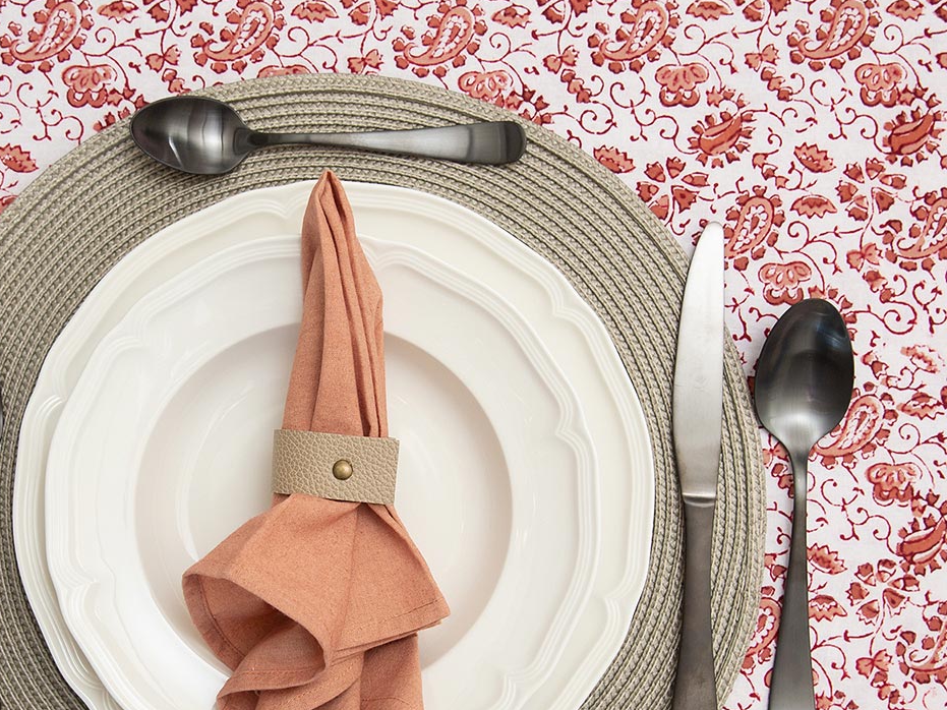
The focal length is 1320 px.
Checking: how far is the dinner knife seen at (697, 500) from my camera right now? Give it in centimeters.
59.1 cm.
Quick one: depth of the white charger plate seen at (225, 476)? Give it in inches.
Estimated at 23.7 in.
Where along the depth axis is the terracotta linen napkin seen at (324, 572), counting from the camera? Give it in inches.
Depth: 21.5 in.
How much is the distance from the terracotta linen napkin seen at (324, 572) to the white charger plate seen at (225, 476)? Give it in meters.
Close to 0.083 m.
